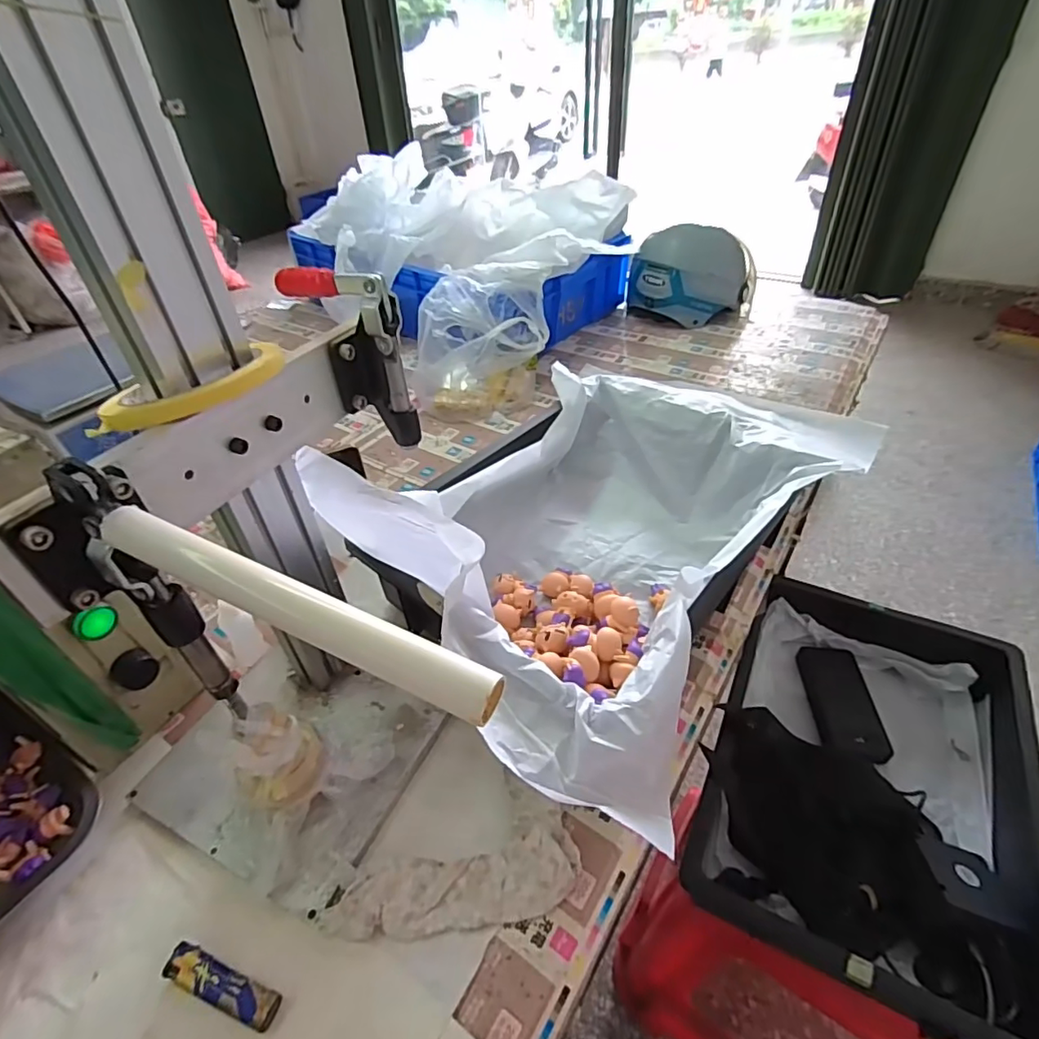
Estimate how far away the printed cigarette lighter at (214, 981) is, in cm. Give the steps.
Edges: (170, 956), (275, 1017)
Physical size ≈ 7.9 cm
Apparent size = √((275 − 170)² + (1017 − 956)²) = 121 px
Focal length ≈ 560 px
Distance = focal length × physical size / apparent size = 560 × 7.9 / 121 = 36.6 cm
